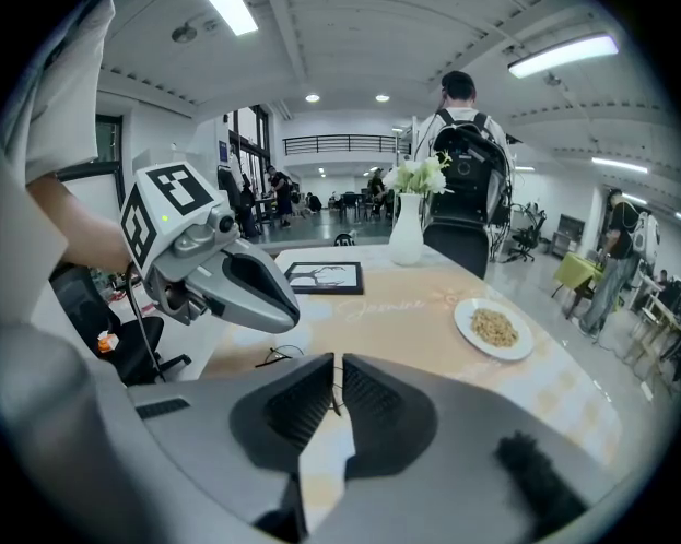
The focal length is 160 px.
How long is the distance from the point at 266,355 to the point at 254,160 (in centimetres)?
523.5

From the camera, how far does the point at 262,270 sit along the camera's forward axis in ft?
0.548

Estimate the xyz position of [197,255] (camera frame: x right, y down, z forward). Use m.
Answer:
(-0.124, -0.015, 0.115)

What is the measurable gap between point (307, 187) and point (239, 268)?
16.900ft

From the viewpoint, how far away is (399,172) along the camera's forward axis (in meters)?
0.394

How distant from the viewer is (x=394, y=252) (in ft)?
1.559

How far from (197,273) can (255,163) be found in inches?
204.54

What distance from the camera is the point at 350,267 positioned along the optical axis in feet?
1.468

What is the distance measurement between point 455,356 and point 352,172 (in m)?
5.132

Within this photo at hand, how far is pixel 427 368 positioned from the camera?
7.13 inches

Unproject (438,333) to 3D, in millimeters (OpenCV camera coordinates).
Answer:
(158, 99, 232)

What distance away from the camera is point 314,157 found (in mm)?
4187

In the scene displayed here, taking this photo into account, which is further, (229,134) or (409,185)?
(229,134)

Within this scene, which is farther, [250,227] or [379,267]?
[250,227]

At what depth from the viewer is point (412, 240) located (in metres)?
0.433

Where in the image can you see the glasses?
(273, 356)

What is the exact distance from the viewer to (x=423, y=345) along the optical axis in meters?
0.216

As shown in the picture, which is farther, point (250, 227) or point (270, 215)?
point (270, 215)
